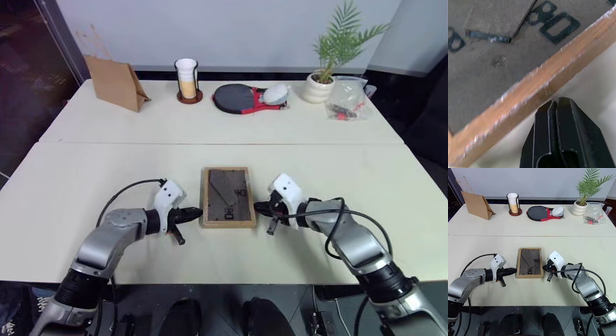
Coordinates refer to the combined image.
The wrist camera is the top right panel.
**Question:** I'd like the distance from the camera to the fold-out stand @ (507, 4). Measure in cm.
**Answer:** Roughly 11.5 cm from the viewpoint.

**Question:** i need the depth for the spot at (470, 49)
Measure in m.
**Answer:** The camera is 0.106 m from the spot at (470, 49).

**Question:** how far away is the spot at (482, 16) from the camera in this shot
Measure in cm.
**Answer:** Depth: 11.4 cm.

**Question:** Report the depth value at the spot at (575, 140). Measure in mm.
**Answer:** Estimated at 62 mm.

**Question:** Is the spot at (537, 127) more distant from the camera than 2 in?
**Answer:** yes

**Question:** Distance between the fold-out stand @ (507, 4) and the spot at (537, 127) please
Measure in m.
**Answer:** Around 0.078 m.

